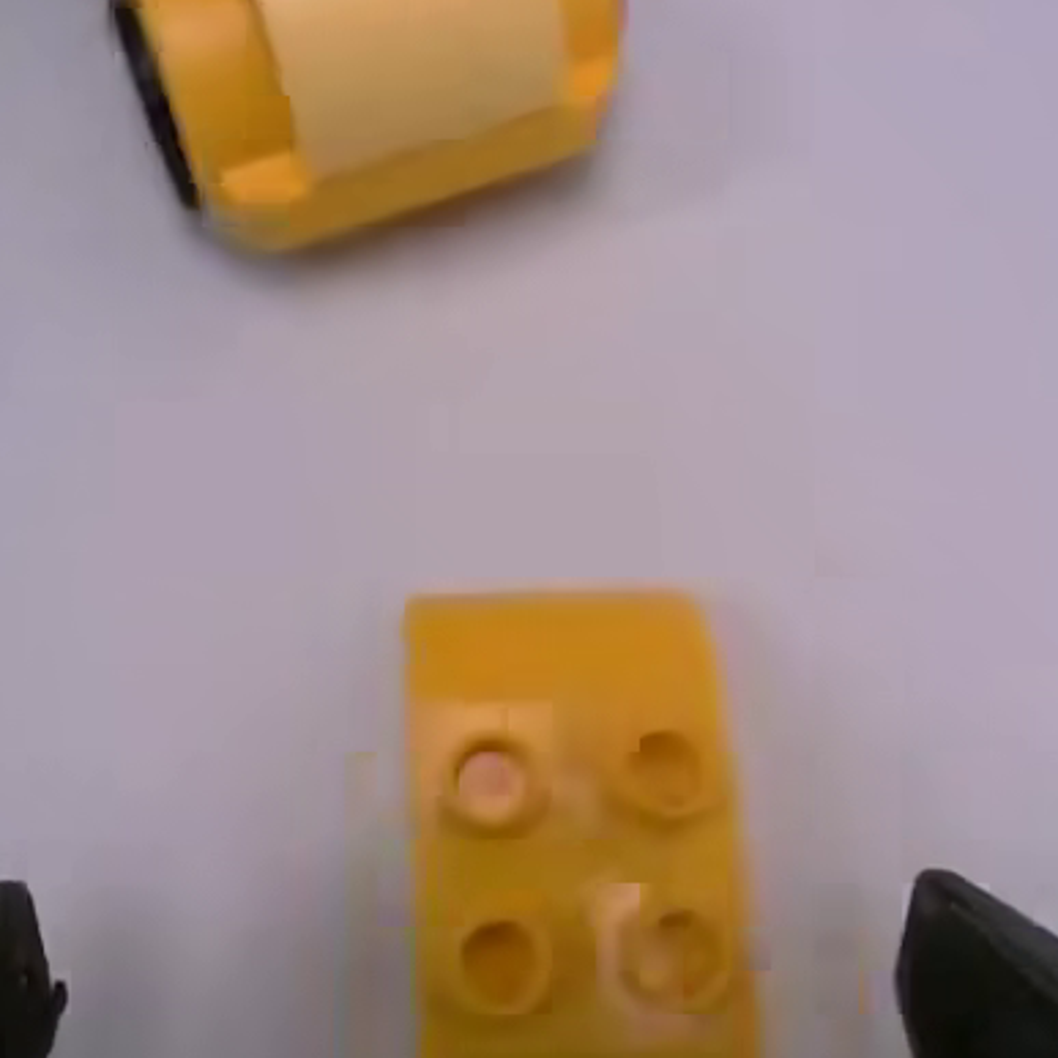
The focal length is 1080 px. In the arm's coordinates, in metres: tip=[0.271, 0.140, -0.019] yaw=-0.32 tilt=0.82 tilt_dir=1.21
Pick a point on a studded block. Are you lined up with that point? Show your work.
Studded block: pixel (583, 862)
Where the gripper would land, going straight down: (475, 938)
Error right in the picture ≈ 0.009 m
Error up in the picture ≈ 0.006 m
Picture right, in the arm's axes = (cos(yaw), sin(yaw)) = (cos(-0.32), sin(-0.32)) = (0.949, -0.315)
Picture up, in the arm's axes = (-sin(yaw), cos(yaw)) = (0.315, 0.949)
Move = error right × picture right + error up × picture up = 0.009 × (0.949, -0.315) + 0.006 × (0.315, 0.949) = (0.010, 0.003) m
New position = tip + move = (0.271, 0.140) + (0.010, 0.003) = (0.281, 0.143) m
Distance to move = √(0.010² + 0.003²) = 0.010 m
Lined up (within 0.02 m)? 0.010 < 0.02, so yes
